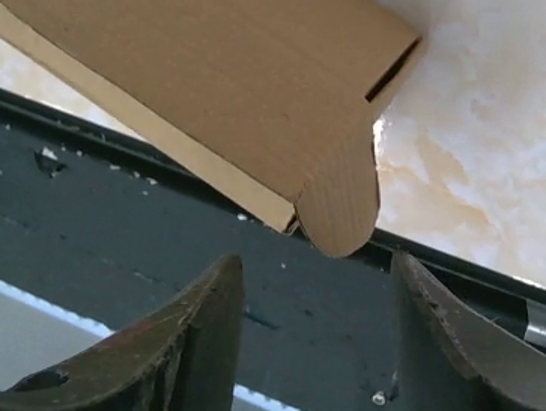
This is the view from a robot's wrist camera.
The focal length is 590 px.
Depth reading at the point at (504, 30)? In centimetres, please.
22.0 centimeters
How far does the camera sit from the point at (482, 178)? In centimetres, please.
25.1 centimeters
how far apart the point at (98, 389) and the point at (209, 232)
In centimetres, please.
25.3 centimeters
